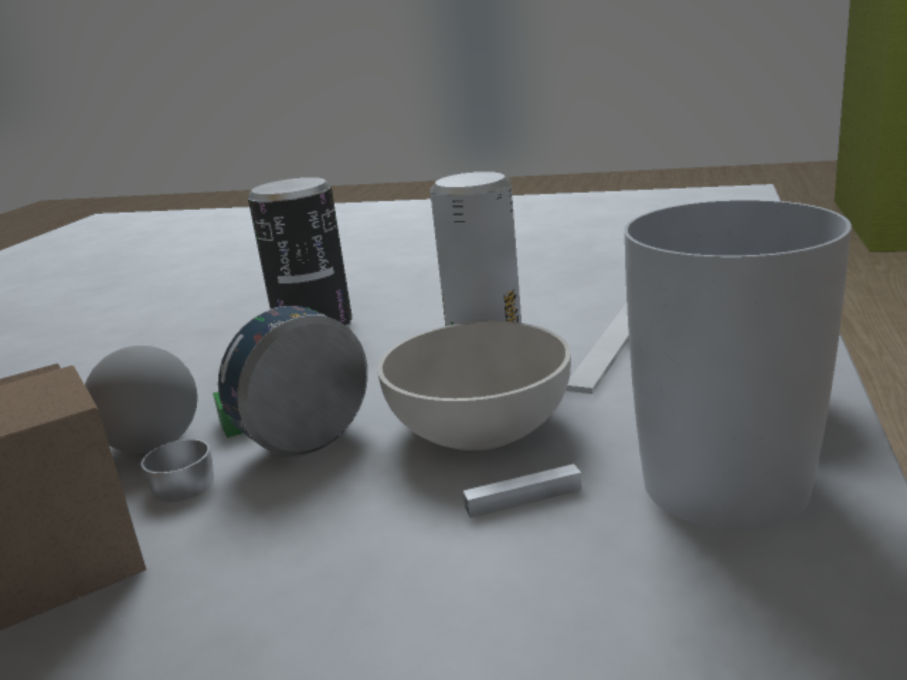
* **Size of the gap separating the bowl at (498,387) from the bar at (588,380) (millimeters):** 24
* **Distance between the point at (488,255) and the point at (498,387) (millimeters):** 85
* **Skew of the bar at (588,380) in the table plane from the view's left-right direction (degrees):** 64
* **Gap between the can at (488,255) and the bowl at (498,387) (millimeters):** 5
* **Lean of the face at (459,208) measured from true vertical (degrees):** 0
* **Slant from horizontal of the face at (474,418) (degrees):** 80
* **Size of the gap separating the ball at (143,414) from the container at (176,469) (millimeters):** 12
